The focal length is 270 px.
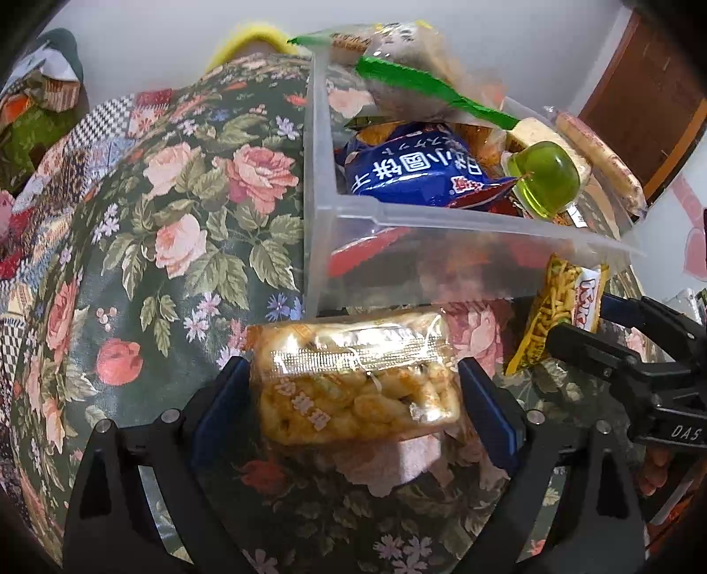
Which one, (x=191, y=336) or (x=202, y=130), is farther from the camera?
(x=202, y=130)

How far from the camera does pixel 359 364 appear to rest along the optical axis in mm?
87

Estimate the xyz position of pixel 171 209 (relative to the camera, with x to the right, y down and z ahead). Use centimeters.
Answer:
(-10.5, -4.3, 12.7)

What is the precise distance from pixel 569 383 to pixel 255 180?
23.0 centimetres

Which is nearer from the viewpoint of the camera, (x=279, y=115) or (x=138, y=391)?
(x=138, y=391)

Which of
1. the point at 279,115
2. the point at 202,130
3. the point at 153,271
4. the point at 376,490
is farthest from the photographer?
the point at 279,115

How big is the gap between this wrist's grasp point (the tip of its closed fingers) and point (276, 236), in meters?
0.075

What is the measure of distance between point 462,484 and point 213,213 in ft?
0.603

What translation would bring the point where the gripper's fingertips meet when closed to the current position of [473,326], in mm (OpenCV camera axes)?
(63, -13, 2)

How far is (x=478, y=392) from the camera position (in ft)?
0.279

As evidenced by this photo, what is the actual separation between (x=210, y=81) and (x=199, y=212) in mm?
294

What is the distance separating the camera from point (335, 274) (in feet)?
0.289

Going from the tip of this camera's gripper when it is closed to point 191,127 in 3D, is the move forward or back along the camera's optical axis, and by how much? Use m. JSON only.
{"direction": "forward", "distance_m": 0.027}

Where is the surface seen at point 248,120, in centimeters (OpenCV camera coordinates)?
(-8.1, -12.6, 17.0)

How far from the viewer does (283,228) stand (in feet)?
0.475

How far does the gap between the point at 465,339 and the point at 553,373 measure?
65 mm

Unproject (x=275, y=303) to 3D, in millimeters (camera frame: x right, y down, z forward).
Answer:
(-38, 9, 127)

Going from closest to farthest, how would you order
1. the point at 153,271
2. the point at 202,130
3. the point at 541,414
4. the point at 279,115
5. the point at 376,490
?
the point at 541,414 → the point at 376,490 → the point at 153,271 → the point at 202,130 → the point at 279,115

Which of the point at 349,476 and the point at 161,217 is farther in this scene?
the point at 161,217

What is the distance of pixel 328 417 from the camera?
80 millimetres

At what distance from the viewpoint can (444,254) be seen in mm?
82

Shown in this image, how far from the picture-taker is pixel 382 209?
0.062 meters

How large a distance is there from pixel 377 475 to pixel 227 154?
197mm

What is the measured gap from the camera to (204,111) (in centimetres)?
17.4

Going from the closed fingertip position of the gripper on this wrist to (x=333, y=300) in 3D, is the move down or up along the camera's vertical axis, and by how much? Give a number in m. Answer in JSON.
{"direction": "up", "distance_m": 0.028}

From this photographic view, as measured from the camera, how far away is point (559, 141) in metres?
0.151

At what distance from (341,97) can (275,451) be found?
28.2 cm
